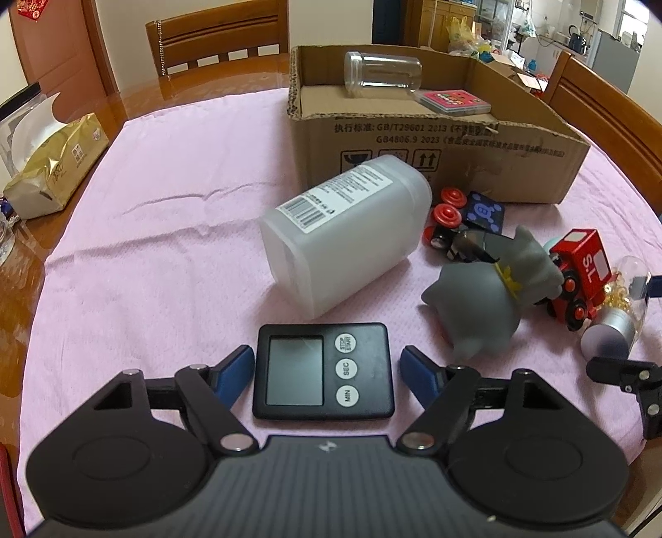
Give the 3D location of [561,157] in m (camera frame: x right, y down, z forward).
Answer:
(0.191, -0.099, 0.183)

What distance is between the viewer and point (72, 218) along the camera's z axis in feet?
0.751

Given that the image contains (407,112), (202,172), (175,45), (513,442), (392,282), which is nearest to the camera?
(513,442)

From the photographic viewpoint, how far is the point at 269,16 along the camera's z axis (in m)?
0.586

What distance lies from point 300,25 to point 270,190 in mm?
1975

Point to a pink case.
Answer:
[453,102]

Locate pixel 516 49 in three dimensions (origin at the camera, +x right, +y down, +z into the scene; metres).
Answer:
(2.589, -3.141, 2.724)

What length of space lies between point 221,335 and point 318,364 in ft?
0.191

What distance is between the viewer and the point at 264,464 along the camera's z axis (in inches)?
2.02

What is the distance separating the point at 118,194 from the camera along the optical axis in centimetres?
24.3

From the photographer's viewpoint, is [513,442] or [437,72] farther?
[437,72]

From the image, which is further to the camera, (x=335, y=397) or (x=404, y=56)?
(x=404, y=56)

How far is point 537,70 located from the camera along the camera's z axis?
9.561 feet

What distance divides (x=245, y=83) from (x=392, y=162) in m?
0.375

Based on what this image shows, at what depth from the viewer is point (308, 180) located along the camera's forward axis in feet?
0.637

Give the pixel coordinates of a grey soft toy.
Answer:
[484,302]

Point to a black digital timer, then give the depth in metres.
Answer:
[323, 371], 0.148 metres

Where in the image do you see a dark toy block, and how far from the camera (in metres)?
(482, 213), 0.186 metres

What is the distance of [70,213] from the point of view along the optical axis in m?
0.235

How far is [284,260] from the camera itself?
0.140 m

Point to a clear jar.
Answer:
(383, 75)

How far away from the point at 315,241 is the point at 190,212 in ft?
0.474

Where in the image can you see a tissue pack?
(54, 166)
